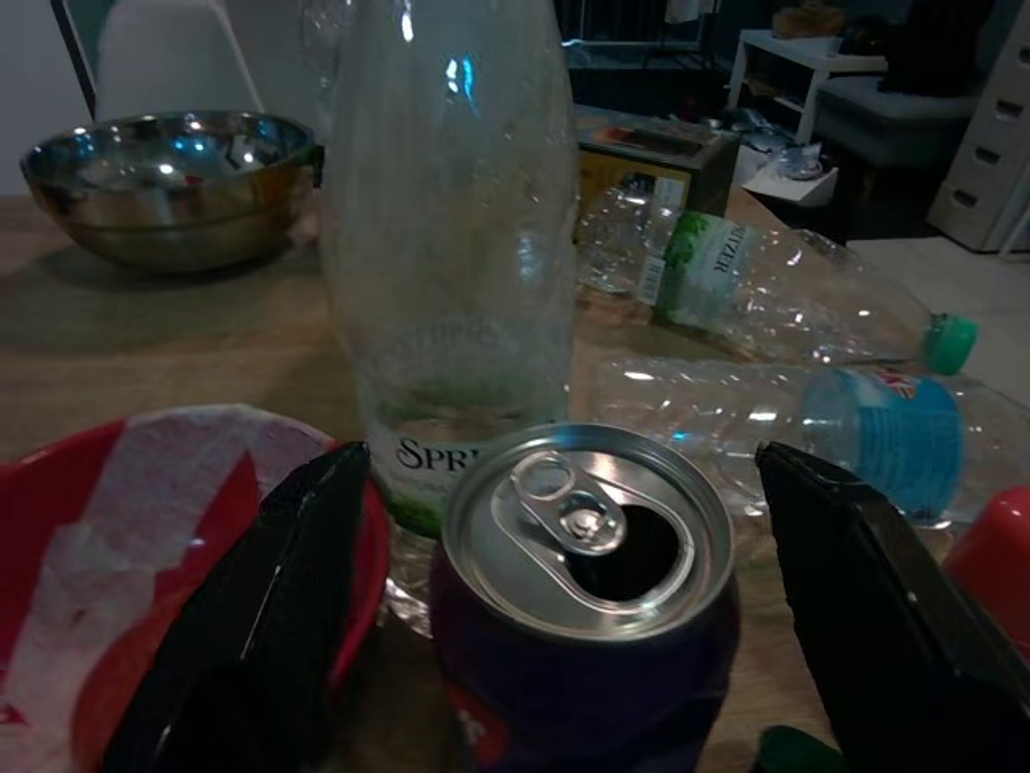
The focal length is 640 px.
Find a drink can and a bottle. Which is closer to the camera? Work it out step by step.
Drink can: pixel (585, 607), depth ≈ 10.0 cm
Bottle: pixel (448, 216), depth ≈ 13.5 cm
Depths: 10.0 < 13.5
Closer: drink can
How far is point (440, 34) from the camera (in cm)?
12.0
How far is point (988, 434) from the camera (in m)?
0.23
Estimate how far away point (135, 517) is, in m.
0.21
